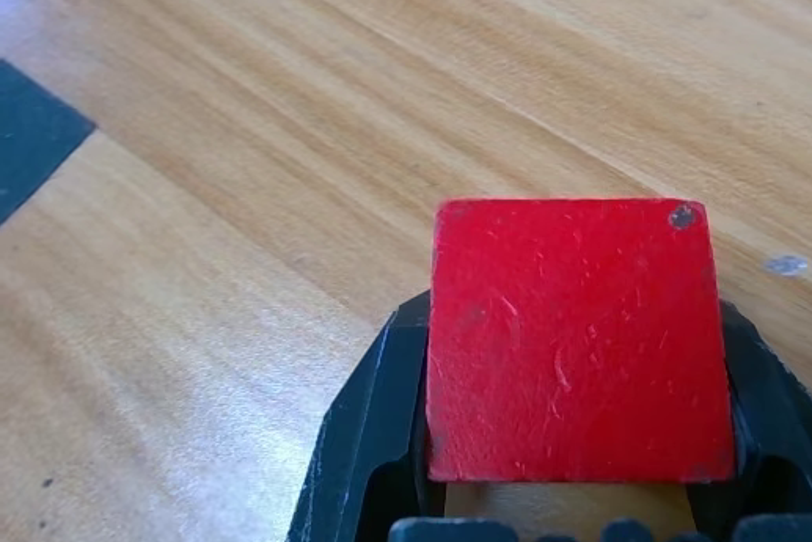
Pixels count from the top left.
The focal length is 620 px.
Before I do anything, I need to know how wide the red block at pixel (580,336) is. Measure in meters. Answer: Best guess: 0.043 meters.
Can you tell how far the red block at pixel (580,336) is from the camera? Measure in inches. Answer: Roughly 3.5 inches.
